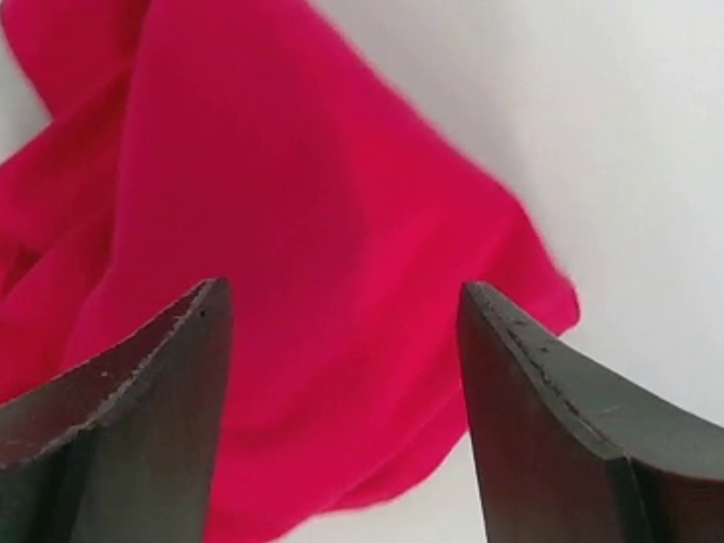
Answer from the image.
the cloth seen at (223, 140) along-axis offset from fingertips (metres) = 0.072
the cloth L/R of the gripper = left
